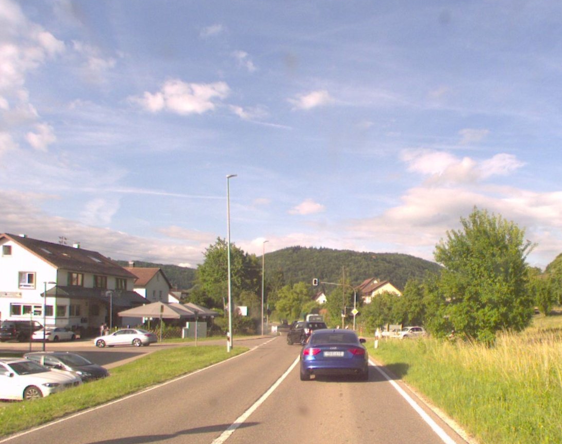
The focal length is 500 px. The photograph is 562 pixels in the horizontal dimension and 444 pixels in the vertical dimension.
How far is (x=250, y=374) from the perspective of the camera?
14842mm

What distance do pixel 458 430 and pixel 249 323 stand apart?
6004cm

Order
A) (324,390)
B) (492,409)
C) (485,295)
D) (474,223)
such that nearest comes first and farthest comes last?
(492,409) < (324,390) < (485,295) < (474,223)

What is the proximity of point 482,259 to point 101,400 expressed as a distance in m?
18.1

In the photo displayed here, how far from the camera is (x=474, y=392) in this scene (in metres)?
8.57

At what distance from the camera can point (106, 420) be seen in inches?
314

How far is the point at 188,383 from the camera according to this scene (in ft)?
42.5

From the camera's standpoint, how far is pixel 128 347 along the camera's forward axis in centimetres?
4038

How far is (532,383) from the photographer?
9.08 metres

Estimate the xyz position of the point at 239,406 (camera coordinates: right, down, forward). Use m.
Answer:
(-0.76, 3.35, 8.94)

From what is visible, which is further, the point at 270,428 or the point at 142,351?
the point at 142,351

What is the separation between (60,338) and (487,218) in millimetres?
40527

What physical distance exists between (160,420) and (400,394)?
4.93 m

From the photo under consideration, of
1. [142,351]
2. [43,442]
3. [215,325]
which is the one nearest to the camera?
[43,442]

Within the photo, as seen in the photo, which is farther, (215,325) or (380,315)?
(215,325)

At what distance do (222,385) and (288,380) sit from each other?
5.95ft

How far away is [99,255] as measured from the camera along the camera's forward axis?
6904 centimetres

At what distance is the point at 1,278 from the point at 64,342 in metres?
9.79

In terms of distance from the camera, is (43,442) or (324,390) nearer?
(43,442)

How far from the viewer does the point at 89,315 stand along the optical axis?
188 ft

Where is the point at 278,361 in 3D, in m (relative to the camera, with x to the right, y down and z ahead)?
(-0.08, 5.46, 19.38)

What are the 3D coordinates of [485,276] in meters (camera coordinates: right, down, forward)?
(9.43, 2.41, 21.93)

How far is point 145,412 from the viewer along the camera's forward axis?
28.5 feet
